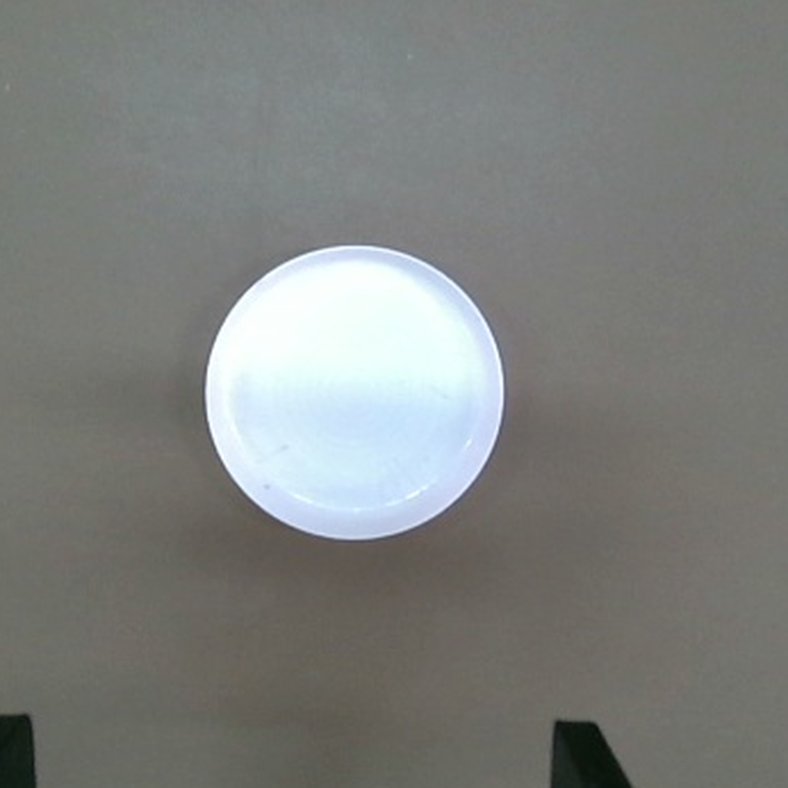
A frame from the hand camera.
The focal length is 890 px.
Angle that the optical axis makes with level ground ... 80 degrees
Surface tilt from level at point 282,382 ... 2 degrees
